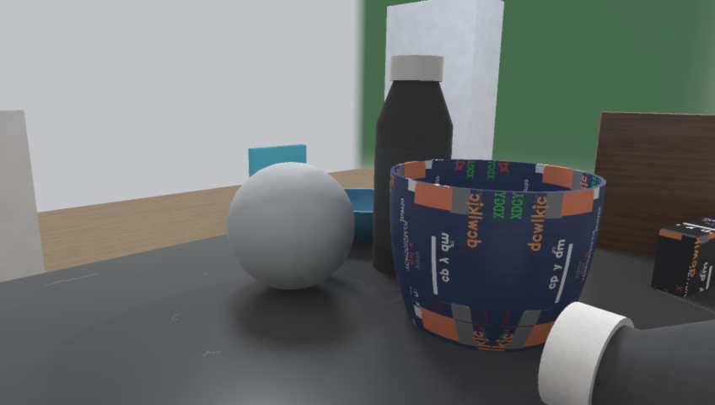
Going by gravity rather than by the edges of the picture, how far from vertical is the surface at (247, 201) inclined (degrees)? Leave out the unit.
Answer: 30
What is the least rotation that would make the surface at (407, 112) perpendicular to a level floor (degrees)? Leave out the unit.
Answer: 21
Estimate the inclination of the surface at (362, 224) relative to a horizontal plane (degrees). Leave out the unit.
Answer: 74
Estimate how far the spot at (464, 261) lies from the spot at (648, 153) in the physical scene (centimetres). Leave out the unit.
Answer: 20.3
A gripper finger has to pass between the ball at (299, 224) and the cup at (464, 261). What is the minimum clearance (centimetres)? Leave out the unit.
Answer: 2.2
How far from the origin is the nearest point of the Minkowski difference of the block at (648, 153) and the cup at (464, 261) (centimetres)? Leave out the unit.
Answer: 10.3
